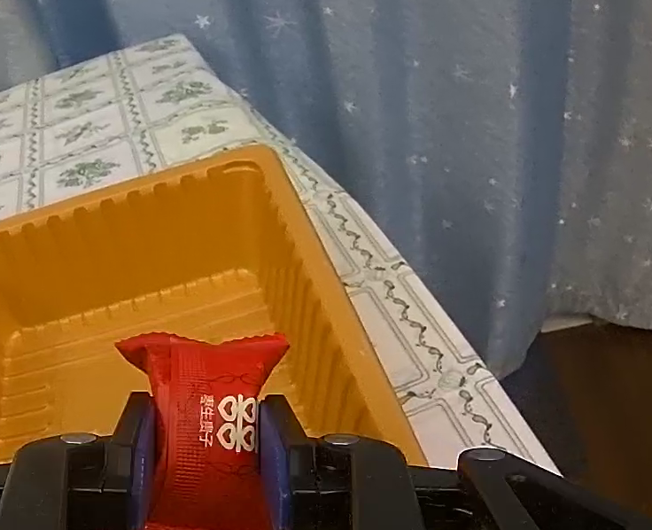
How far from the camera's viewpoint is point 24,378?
345 millimetres

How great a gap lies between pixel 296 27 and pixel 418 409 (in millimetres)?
656

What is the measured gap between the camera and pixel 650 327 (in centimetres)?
125.2

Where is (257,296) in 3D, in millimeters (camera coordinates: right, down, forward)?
(-39, 18, 377)

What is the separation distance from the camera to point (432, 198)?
985mm

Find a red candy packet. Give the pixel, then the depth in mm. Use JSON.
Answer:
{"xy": [208, 419], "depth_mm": 126}

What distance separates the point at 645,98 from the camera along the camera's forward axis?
968 millimetres

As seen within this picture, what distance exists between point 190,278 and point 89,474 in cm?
30.7

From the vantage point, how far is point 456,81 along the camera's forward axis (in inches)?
33.34

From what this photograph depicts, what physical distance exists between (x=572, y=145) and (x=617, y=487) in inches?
23.23

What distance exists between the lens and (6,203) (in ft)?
1.595

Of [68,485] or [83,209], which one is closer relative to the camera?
[68,485]

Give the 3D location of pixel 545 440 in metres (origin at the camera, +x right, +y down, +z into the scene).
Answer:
(0.411, 0.318, 1.149)

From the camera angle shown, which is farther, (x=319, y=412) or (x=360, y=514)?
(x=319, y=412)

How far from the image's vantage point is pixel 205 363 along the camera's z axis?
0.436 feet

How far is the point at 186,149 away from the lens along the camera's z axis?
506 millimetres

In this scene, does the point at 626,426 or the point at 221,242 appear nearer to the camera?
the point at 221,242

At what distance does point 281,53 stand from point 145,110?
0.327 meters
